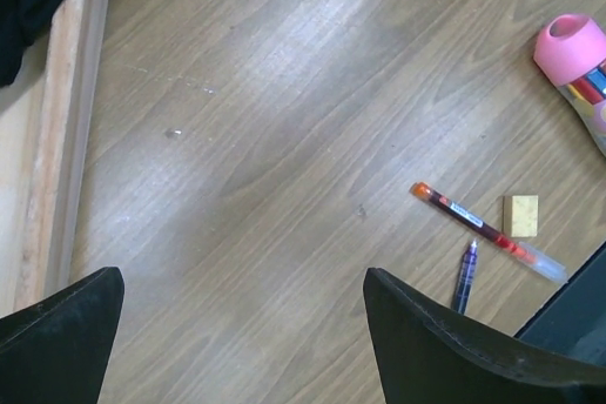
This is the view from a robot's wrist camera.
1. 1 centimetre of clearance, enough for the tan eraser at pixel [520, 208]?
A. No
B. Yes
A
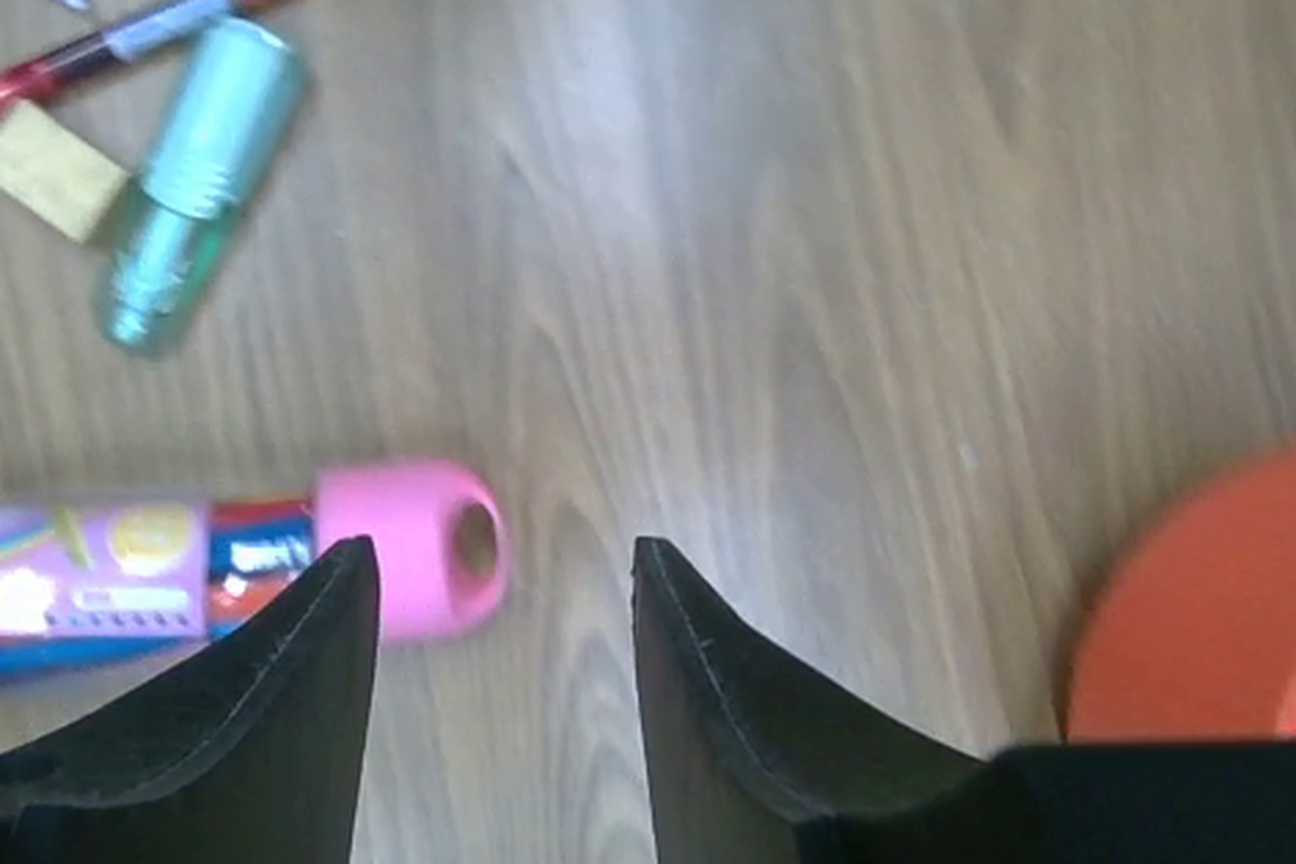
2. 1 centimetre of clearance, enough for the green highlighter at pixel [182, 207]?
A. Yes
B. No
B
